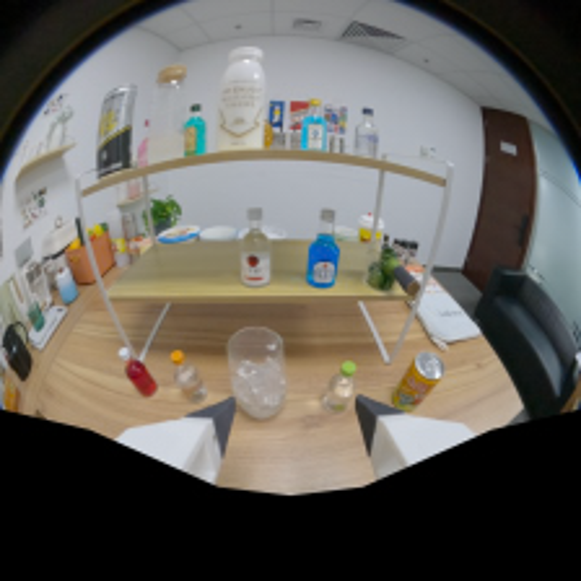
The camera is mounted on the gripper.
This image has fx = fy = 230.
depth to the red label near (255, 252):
263 mm.
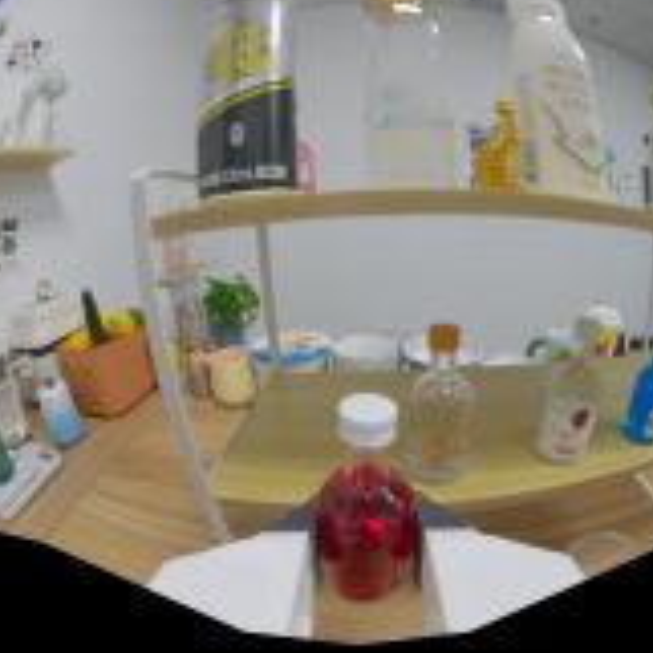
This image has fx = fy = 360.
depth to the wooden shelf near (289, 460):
236 mm.
